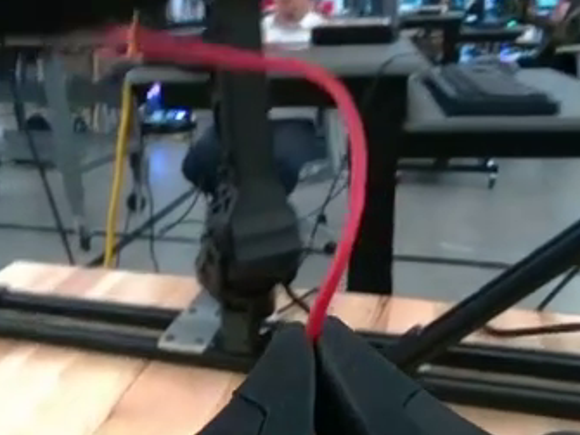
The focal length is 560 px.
Tell me how far it is between point (123, 390) and point (187, 411). [inches] Roughly is fine. Just the number. Answer: 3
Distance from point (83, 229) to point (367, 64)? [inches] Roughly is fine. Just the number. Answer: 82
How much distance lies between point (243, 297) and point (385, 363), point to point? [inches] Roughly is fine. Just the number. Answer: 17
the depth at point (367, 64)? [inches] Roughly is fine. Just the number. Answer: 32
Can you tell me whether point (243, 297) or point (385, 363) is closer to the camera? Answer: point (385, 363)
Point (83, 229) — depth? [inches] Roughly is fine. Just the number. Answer: 102
Depth difference? point (123, 390) vs. point (362, 432). [inches] Roughly is fine. Just the number. Answer: 17
please estimate depth for point (187, 411)
[inches] Roughly is fine. Just the number. Answer: 19
